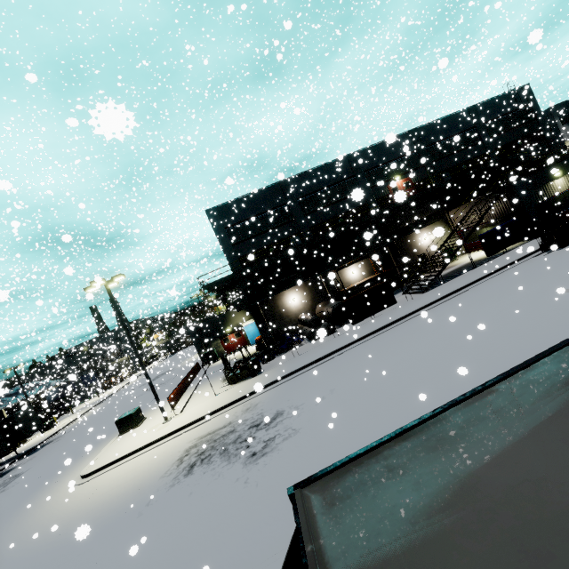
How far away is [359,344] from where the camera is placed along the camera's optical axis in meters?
17.4

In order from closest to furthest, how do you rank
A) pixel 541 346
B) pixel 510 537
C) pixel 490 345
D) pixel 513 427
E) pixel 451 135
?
pixel 510 537, pixel 513 427, pixel 541 346, pixel 490 345, pixel 451 135

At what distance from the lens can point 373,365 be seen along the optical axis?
13.5 m

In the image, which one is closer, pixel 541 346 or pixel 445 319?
pixel 541 346

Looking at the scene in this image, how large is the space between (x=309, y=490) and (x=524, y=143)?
151 ft

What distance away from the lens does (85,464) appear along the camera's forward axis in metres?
18.1

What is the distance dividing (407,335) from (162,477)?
13371mm

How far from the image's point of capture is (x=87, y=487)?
14.3 meters

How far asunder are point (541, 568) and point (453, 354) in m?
11.7

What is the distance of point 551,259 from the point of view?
17.3m

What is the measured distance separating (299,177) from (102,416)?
34842 millimetres

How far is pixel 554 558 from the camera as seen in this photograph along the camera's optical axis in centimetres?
115

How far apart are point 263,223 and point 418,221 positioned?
16.2 m

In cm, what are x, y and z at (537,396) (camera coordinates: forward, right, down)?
(202, 180, 79)

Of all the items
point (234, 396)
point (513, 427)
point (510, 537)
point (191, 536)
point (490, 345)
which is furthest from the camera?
point (234, 396)

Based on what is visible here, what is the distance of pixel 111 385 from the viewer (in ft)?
196

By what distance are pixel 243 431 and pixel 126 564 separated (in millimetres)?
5614

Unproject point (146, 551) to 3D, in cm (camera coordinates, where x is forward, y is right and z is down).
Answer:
(799, -388, 751)

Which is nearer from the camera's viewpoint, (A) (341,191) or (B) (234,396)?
(B) (234,396)

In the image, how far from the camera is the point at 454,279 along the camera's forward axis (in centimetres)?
2175

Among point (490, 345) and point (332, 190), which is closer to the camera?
point (490, 345)

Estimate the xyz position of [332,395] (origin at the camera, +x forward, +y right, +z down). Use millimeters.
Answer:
(12414, 2075, 4830)

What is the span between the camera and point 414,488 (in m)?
1.74
